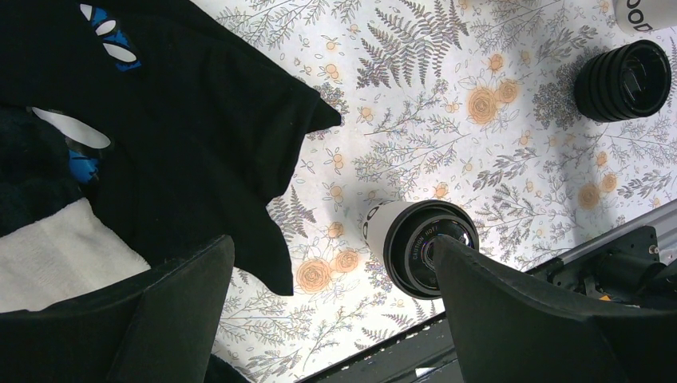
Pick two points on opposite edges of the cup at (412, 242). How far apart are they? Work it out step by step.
Actual span ~ 8.1 cm
Edge pixels: (388, 275), (445, 201)
Apparent span = sqrt((445 - 388)**2 + (275 - 201)**2) = 93 px
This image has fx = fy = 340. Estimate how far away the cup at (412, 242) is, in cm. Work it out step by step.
Depth = focal length * actual span / apparent span = 340 * 8.1 / 93 = 29.6 cm
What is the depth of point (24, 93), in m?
0.24
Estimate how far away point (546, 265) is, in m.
0.48
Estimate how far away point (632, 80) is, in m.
0.42
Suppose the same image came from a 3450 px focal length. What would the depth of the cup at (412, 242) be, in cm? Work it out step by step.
Depth = focal length * actual span / apparent span = 3450 * 8.1 / 93 = 300.5 cm
